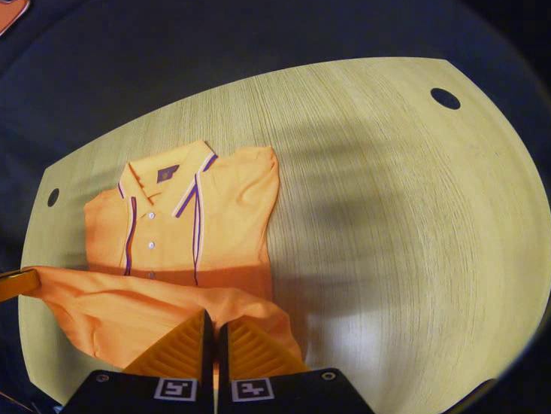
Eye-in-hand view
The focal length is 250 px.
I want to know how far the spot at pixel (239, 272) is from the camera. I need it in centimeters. 23.7 cm.
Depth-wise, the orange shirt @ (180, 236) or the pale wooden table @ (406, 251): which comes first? The pale wooden table.
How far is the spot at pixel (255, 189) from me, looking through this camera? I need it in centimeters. 27.1 cm.
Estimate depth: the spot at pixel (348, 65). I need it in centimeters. 34.4 cm.
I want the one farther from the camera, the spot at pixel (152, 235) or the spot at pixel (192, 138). The spot at pixel (192, 138).
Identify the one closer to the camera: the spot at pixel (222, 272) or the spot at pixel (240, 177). The spot at pixel (222, 272).
